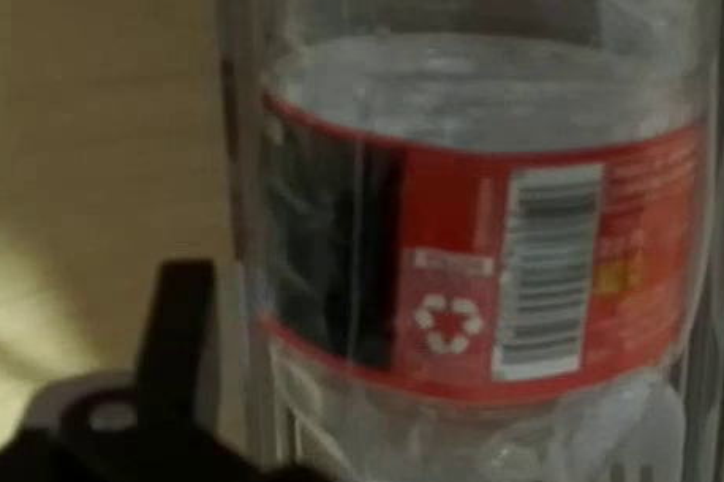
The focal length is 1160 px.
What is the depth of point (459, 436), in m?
0.160
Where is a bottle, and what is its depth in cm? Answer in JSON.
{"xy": [486, 128], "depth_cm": 14.1}
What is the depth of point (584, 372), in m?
0.154
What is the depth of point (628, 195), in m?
0.147
